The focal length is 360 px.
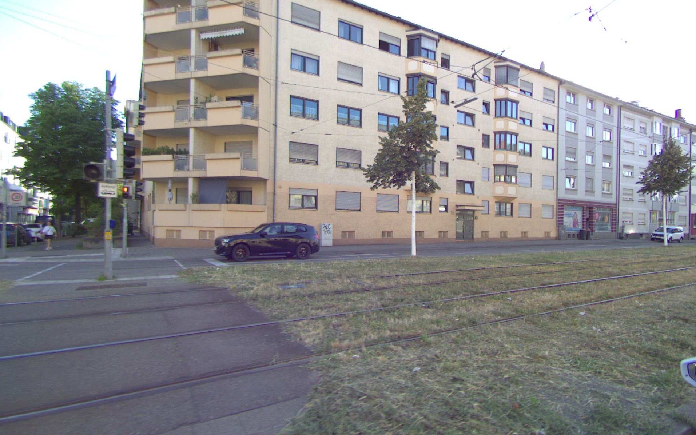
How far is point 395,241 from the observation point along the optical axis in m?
26.2

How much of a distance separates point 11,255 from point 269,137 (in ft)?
42.8

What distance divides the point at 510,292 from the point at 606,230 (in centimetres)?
4338

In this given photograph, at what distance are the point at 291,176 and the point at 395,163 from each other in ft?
34.5

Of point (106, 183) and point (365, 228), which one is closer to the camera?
point (106, 183)

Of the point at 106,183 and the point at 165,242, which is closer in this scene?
the point at 106,183

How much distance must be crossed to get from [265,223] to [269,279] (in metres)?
13.4

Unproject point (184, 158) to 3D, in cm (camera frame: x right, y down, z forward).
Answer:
(-949, -331, 2087)

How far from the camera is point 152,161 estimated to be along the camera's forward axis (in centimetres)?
2131

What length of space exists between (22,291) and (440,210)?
25.7m

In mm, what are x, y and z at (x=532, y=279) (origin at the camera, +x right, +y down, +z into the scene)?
(4548, 1482, 8796)

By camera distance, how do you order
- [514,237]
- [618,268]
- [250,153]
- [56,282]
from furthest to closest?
1. [514,237]
2. [250,153]
3. [618,268]
4. [56,282]

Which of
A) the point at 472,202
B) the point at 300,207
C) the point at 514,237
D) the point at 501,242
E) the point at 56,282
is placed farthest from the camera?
the point at 514,237

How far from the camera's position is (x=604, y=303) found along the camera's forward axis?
6397mm

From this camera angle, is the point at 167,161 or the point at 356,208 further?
the point at 356,208

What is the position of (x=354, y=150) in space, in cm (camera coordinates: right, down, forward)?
(41, -444, 2453)

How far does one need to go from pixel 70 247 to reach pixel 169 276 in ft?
48.0

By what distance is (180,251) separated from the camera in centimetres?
1753

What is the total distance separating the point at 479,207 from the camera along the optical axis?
3068 centimetres

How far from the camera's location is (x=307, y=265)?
1050 cm

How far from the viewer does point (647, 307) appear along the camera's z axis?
237 inches

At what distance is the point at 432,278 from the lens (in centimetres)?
900

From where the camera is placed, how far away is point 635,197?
44.6 m
